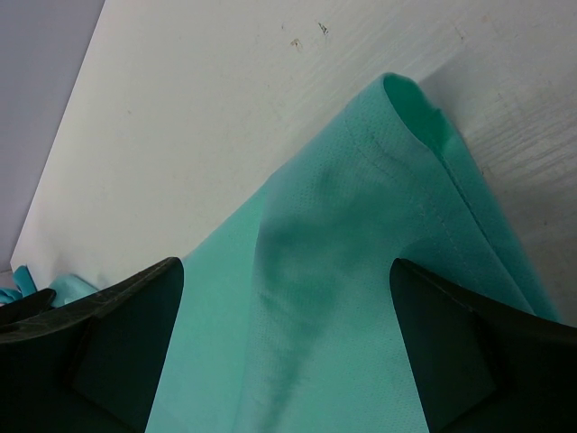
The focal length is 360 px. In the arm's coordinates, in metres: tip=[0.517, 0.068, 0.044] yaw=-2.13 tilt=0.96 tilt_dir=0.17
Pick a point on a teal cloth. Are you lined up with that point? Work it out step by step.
Teal cloth: pixel (287, 345)
Going straight down, the gripper lands at: (315, 247)
Offset right in the image ≈ -0.018 m
Offset up in the image ≈ -0.058 m
Image right, in the arm's axes = (cos(yaw), sin(yaw)) = (cos(-2.13), sin(-2.13)) = (-0.531, -0.848)
Image up, in the arm's axes = (-sin(yaw), cos(yaw)) = (0.848, -0.531)
Move = offset right × image right + offset up × image up = -0.018 × (-0.531, -0.848) + (-0.058) × (0.848, -0.531) = (-0.040, 0.046) m
New position = tip + move = (0.517, 0.068) + (-0.040, 0.046) = (0.477, 0.114) m
Length of the move = √((-0.040)² + 0.046²) = 0.061 m
Lined up (within 0.02 m)? 0.061 ≥ 0.02, so no
